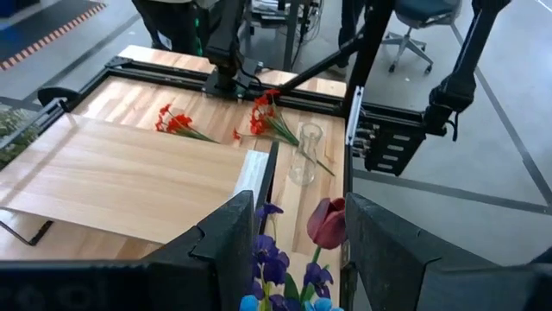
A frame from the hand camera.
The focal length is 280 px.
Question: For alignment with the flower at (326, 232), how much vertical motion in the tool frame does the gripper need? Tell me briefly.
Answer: A correction of 85 millimeters down.

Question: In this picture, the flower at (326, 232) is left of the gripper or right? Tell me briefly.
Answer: Right, no doubt.

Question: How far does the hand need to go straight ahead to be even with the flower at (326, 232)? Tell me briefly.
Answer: Still 104 millimeters.

